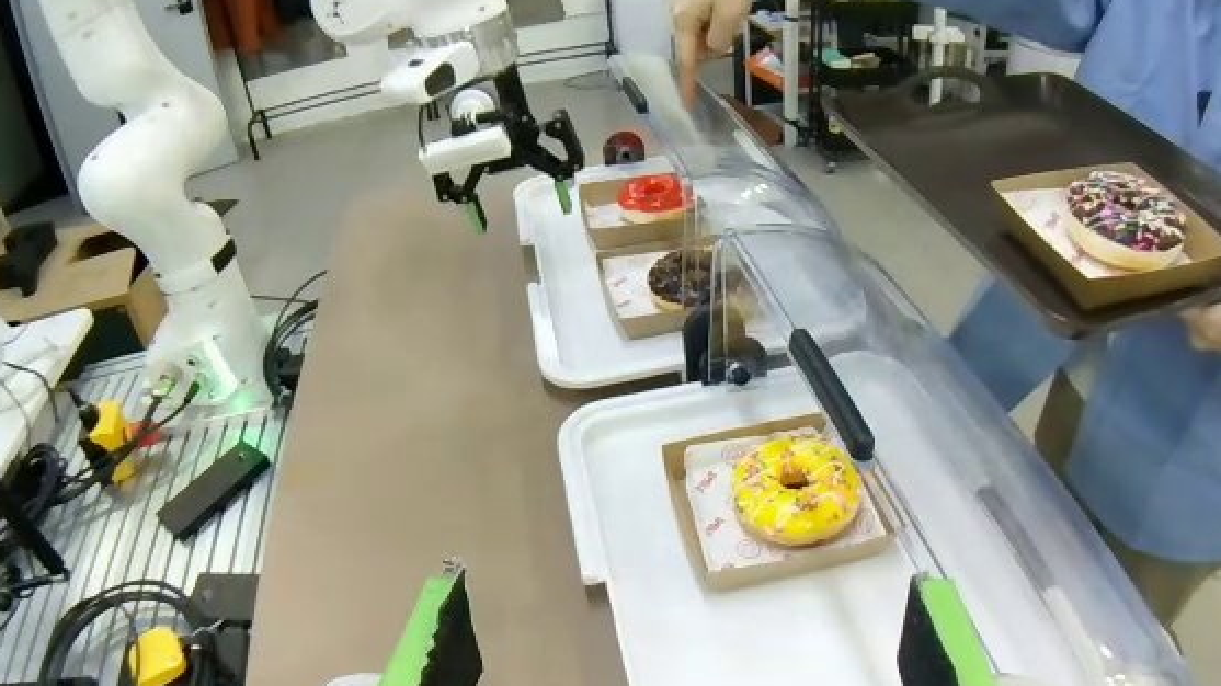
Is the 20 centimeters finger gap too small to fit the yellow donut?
No.
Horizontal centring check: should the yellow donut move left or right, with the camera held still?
Left.
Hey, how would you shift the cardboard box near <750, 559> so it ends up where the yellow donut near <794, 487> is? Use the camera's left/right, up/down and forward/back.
Right: 3.4 centimeters, up: 4.7 centimeters and forward: 2.3 centimeters.
